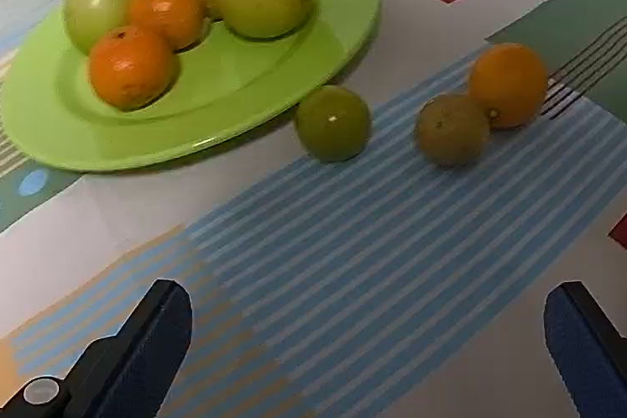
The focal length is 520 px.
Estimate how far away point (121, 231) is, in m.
0.19
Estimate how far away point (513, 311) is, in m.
0.15
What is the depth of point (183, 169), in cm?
20.6
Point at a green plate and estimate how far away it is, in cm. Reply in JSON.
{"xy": [236, 84], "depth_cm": 23.6}
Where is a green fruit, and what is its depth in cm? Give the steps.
Location: (333, 122)
Opposite edges: (322, 87), (346, 160)
Size in the image = sqrt((346 - 322)^2 + (160 - 87)^2) = 77 px
Real size ≈ 2.9 cm
Depth = focal length * real size / size in the image = 520 * 2.9 / 77 = 19.6 cm
